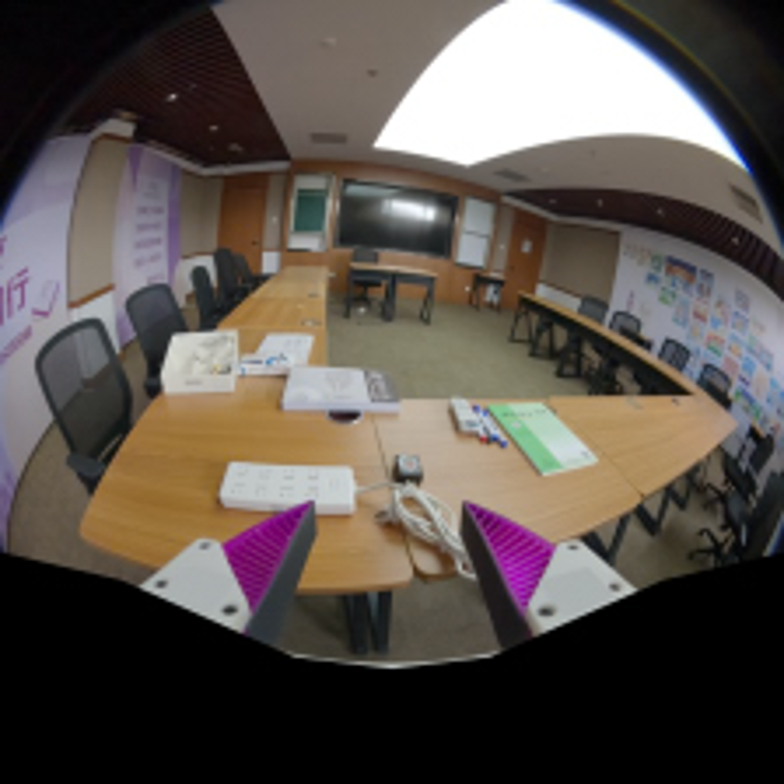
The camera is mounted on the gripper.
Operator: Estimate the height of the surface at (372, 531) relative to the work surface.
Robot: Measured up from the work surface, the surface at (372, 531) is at 0.0 cm.
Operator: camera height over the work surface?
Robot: The camera is 39.0 cm above the work surface.
